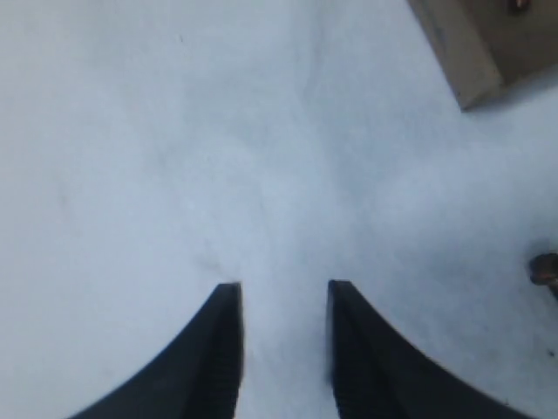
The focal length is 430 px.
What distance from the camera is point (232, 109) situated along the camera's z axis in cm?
27.4

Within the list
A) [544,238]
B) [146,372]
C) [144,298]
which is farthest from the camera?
[144,298]

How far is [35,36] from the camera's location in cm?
29.8

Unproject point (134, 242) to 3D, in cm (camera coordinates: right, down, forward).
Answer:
(-9.4, 3.3, 28.0)

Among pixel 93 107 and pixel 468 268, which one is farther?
pixel 93 107

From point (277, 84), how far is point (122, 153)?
0.111 meters

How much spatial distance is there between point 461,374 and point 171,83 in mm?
248

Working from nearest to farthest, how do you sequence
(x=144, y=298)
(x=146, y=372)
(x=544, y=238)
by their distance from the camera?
1. (x=146, y=372)
2. (x=544, y=238)
3. (x=144, y=298)

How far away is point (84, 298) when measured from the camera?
28.3 centimetres

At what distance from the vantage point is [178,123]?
0.279 m

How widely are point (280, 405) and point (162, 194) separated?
0.149 m

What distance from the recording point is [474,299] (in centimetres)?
24.7

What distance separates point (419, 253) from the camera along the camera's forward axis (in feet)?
0.829

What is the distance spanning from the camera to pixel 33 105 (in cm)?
29.5

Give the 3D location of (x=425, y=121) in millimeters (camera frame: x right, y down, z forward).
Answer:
(87, -41, 256)

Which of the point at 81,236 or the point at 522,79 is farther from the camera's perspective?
the point at 81,236

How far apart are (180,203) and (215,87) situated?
0.256ft

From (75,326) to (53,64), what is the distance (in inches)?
6.92

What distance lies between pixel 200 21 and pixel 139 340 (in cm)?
20.8

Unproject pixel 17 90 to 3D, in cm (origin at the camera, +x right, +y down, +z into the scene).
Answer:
(-18.0, -6.9, 29.8)

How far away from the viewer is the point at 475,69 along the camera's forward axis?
253 mm

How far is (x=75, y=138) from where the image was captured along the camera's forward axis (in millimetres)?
289

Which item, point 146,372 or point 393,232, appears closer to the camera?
point 146,372
